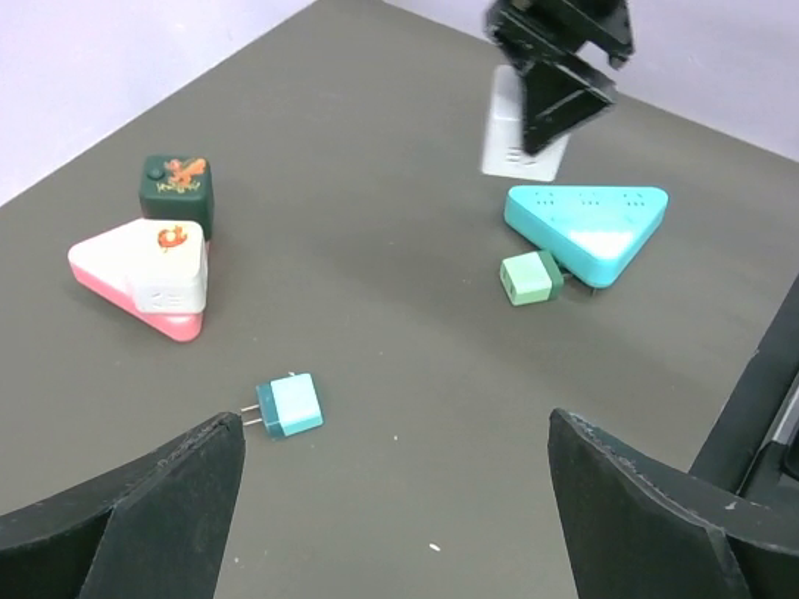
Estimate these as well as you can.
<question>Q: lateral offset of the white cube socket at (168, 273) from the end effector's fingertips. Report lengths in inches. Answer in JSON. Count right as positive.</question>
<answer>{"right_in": -6.9}</answer>
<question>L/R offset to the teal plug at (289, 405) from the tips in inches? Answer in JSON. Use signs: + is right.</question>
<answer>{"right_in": -3.2}</answer>
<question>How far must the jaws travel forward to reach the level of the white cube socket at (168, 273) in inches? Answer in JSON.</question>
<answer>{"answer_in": 9.9}</answer>
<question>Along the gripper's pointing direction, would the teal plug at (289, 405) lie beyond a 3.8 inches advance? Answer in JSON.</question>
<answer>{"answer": true}</answer>
